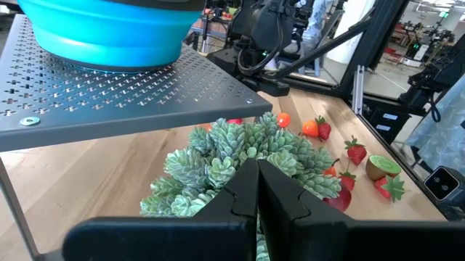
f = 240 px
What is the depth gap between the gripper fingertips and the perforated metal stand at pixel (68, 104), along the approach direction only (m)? The approach-axis offset between the TCP and the perforated metal stand at pixel (68, 104) is 0.076 meters.
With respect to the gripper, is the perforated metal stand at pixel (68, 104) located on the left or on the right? To bring the tool in line with the perforated metal stand at pixel (68, 104), nudge it left.
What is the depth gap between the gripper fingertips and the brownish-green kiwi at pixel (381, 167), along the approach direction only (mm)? The forward distance from the fingertips along the gripper's pointing direction to the brownish-green kiwi at pixel (381, 167) is 270 millimeters.
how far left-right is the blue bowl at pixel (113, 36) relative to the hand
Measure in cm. The off-center distance of the blue bowl at pixel (113, 36) from the gripper centerline is 11.6 centimeters left.
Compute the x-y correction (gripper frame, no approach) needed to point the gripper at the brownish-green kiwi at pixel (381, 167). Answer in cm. To line the gripper up with the brownish-green kiwi at pixel (381, 167) in its own frame, it should move 24.9 centimeters right and 14.1 centimeters down.
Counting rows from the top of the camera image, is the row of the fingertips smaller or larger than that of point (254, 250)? The row number is smaller for the fingertips.
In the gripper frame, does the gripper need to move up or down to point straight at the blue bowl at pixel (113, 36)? In the end effector's frame, the vertical direction toward the blue bowl at pixel (113, 36) is up.
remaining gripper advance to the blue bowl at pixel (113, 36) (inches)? Along the tool axis, the blue bowl at pixel (113, 36) sits beyond the tool tip by 4.9 inches.
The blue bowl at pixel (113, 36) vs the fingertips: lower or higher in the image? The blue bowl at pixel (113, 36) is higher in the image.
